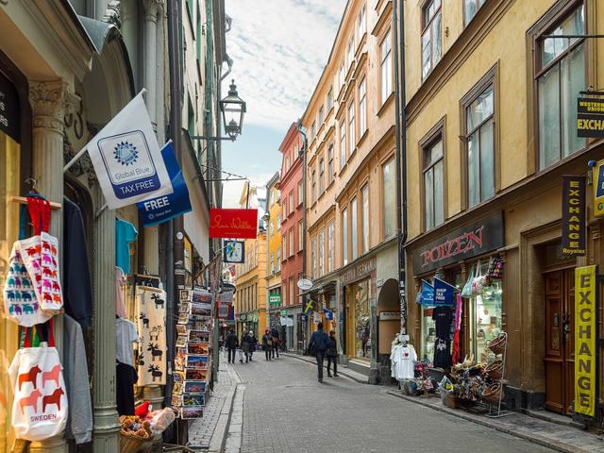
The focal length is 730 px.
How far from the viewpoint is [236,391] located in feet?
62.0

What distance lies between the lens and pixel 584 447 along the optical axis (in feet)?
29.7

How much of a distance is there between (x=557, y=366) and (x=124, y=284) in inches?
298

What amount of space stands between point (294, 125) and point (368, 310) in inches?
908

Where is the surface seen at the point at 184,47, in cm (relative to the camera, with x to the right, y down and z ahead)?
(-215, -328, 1334)

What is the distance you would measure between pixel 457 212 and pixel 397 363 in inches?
156

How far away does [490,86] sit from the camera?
14.7 meters

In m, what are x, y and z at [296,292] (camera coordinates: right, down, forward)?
(-0.32, 4.08, 45.25)

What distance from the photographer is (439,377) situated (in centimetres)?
1781

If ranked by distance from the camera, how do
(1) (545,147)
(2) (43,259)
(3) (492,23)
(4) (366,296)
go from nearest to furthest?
(2) (43,259) < (1) (545,147) < (3) (492,23) < (4) (366,296)

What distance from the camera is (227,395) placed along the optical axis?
56.7 ft

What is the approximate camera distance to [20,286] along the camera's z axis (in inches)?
190

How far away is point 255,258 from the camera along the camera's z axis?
64562mm

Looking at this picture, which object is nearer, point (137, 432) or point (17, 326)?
point (17, 326)

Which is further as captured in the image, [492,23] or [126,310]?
[492,23]

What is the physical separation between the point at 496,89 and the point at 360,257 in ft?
41.6

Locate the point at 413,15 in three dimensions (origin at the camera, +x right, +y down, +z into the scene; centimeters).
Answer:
(311, -587, 2025)

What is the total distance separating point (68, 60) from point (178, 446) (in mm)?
5236

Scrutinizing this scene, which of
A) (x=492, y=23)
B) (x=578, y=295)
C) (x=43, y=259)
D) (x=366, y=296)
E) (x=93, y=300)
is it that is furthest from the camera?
(x=366, y=296)

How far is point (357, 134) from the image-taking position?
28078 mm

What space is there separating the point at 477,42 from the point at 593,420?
8.43m

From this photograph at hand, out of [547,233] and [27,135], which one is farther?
[547,233]

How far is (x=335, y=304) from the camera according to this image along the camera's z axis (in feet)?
109
